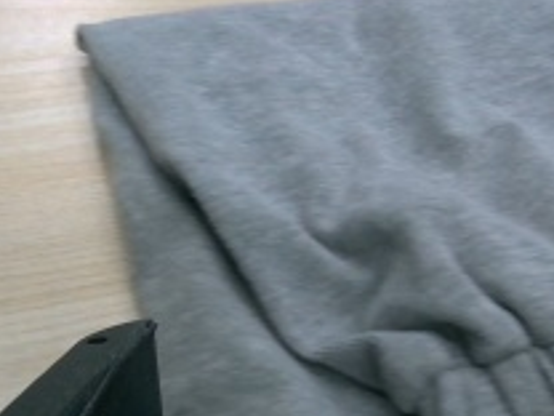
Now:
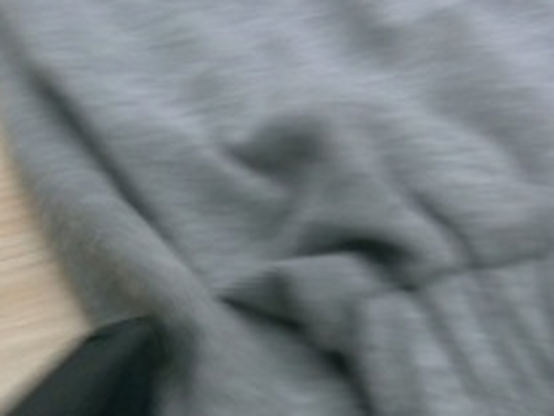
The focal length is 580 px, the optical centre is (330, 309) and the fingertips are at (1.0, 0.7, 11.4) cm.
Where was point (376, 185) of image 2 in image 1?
[453, 277]
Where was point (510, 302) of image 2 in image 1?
out of view
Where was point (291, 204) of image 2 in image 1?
[375, 285]
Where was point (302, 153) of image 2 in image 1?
[386, 244]
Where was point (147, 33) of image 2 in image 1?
[249, 127]
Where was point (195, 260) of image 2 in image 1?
[288, 329]
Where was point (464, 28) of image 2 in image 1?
[520, 141]
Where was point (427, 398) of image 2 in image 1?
out of view
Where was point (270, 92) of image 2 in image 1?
[350, 184]
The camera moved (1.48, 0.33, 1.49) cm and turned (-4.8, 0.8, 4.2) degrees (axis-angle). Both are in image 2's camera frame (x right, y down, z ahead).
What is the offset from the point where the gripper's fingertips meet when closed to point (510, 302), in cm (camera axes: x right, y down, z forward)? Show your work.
Match in image 1: out of view, so can't triangulate
Estimated depth ≈ 12.3 cm
Right of the camera = (x − centre x) × depth / focal length = (510 − 330) × 12.3 / 580 = 3.8 cm
Down from the camera = (y − centre y) × depth / focal length = (302 − 309) × 12.3 / 580 = -0.1 cm
Offset = (right, down, depth) − fingertips = (3.8, -0.1, 12.3) − (1.0, 0.7, 11.4) = (2.8, -0.8, 0.9) cm
If I closed now, would that point be between the fingertips? maybe
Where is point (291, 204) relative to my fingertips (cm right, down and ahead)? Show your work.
Match in image 1: (375, 285)
Lens distortion: small
Corrected for the turn = (375, 285) rotated by (4.8, -0.8, -4.2) degrees = (363, 233)
Disparity in x = 363 − 291 = 72 px
Pixels from centre = 363 − 330 = 33 px
Depth = (focal length × move right − pixels from centre × move ahead) / disparity = (580 × 1.48 − 33 × 1.49) / 72 = (858.4 − 49.17) / 72 = 809.23 / 72 = 11.2 cm
Right of the camera = (x − centre x) × depth / focal length = (291 − 330) × 11.2 / 580 = -0.8 cm
Down from the camera = (y − centre y) × depth / focal length = (204 − 309) × 11.2 / 580 = -2.0 cm
Offset = (right, down, depth) − fingertips = (-0.8, -2.0, 11.2) − (1.0, 0.7, 11.4) = (-1.8, -2.7, -0.2) cm
If I closed now, would that point be between the fingertips? no
